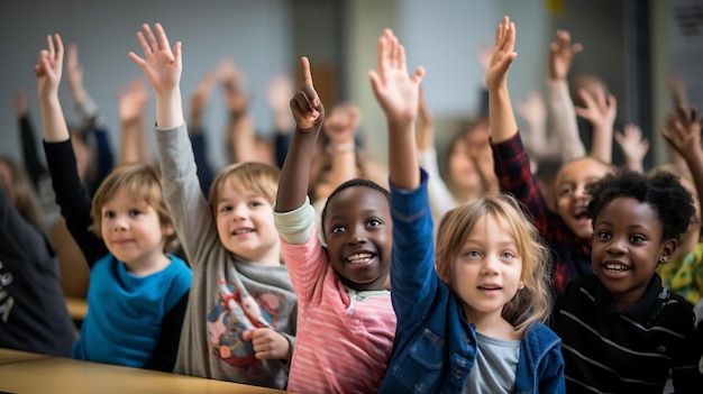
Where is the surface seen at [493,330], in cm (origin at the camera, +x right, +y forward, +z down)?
(30, 188, 29)

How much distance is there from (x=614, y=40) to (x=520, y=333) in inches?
180

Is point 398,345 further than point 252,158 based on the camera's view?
No

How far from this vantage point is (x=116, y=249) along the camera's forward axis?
2588 mm

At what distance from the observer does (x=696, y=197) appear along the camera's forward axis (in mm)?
2590

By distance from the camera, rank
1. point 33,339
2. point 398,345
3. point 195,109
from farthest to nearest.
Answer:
point 195,109
point 33,339
point 398,345

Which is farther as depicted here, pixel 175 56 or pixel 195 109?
pixel 195 109

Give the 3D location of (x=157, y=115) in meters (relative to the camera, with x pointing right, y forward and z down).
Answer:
(-0.53, 2.40, -0.22)

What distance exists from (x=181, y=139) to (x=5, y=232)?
3.49 feet

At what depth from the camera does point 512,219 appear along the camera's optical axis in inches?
74.2

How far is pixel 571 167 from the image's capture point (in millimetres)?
2785

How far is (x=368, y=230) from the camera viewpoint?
2.06m

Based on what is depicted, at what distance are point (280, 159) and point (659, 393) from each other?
342 centimetres

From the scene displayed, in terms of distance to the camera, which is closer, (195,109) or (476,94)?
(195,109)

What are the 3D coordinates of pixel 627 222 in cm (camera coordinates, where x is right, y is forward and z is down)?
(64, 205, 6)

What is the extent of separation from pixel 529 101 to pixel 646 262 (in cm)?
463

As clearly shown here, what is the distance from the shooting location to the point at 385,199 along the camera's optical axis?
83.4 inches

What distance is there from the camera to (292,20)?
26.0ft

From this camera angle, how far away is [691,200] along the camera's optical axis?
2154 millimetres

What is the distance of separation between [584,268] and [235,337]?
1.03 meters

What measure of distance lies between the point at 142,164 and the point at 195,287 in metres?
0.52

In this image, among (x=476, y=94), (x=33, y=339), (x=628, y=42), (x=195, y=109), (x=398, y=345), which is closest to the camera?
(x=398, y=345)

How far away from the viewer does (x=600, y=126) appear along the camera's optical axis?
320 centimetres
